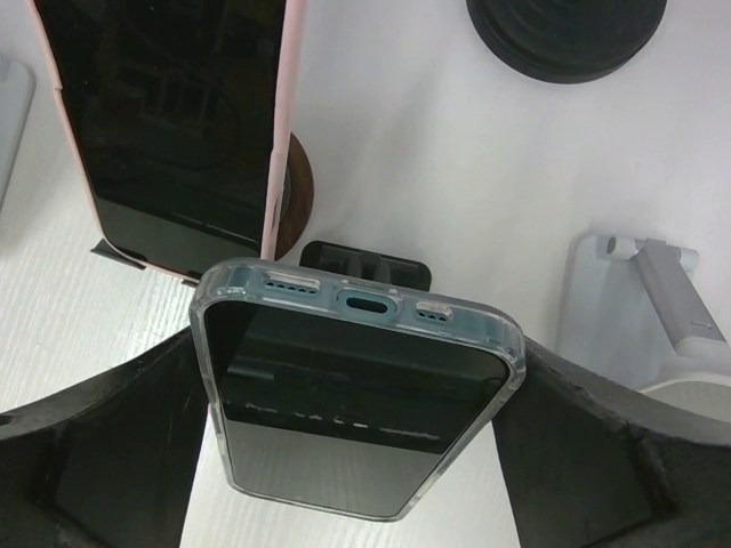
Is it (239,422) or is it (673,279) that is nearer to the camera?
(239,422)

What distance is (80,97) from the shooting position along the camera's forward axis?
0.490 feet

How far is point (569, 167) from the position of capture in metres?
0.28

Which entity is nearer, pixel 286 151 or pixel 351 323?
pixel 351 323

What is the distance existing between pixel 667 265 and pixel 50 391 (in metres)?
0.32

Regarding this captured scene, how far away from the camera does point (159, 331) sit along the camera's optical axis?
0.847 feet

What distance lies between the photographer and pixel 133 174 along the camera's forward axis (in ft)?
0.56

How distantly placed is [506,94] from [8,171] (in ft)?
0.90

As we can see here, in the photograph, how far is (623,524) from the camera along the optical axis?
7.3cm

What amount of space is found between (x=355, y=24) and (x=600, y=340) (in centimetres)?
22.0

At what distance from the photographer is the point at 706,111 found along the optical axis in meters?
0.29

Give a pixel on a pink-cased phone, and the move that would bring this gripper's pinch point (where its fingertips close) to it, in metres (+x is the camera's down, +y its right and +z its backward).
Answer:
[179, 126], offset (-0.063, -0.051, 0.000)

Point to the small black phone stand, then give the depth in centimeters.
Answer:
(364,260), 24.1 centimeters

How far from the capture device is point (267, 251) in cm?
18.8

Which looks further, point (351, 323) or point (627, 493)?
point (351, 323)

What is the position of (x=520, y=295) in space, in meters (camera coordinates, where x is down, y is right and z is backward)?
(0.012, 0.084, -0.272)

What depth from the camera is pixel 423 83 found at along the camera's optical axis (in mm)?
276

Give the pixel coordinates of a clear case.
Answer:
(351, 377)

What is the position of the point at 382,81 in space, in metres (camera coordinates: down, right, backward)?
(-0.107, 0.009, -0.275)

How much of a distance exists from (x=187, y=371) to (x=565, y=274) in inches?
8.60
